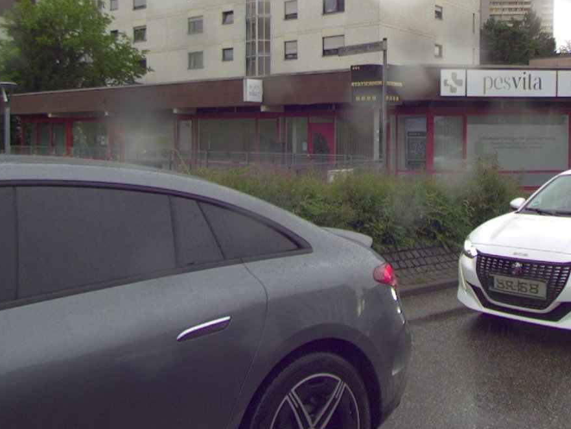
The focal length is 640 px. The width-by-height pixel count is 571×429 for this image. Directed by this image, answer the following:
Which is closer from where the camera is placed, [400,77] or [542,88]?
[400,77]

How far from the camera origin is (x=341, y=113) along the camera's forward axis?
23685 millimetres

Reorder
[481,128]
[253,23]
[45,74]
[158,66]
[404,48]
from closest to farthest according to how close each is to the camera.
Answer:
[481,128]
[45,74]
[404,48]
[253,23]
[158,66]

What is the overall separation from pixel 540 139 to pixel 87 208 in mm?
21429

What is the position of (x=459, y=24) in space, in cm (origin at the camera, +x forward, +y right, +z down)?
(4780, 1334, -1390)

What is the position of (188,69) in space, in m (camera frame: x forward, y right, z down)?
(51.11, -7.81, -11.19)

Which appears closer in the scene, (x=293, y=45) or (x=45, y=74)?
(x=45, y=74)

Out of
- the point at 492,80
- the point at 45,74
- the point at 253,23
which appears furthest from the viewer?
the point at 253,23

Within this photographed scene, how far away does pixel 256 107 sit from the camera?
26.3 m

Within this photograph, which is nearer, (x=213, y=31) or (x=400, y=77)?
(x=400, y=77)

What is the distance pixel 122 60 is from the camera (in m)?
45.2

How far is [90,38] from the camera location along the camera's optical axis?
3993 cm

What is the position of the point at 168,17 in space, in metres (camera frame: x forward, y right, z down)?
(52.17, -9.68, -15.62)

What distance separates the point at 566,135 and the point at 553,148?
24.2 inches

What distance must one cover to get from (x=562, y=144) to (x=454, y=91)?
4751mm

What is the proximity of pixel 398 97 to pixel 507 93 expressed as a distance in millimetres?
3424

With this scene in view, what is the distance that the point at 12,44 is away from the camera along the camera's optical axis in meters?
39.1

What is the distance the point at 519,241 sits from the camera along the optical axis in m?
5.43

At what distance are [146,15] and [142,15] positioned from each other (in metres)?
0.55

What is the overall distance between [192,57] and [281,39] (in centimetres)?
954

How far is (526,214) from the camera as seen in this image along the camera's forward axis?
6068 mm

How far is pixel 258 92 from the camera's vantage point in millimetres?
23974

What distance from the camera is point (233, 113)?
1064 inches
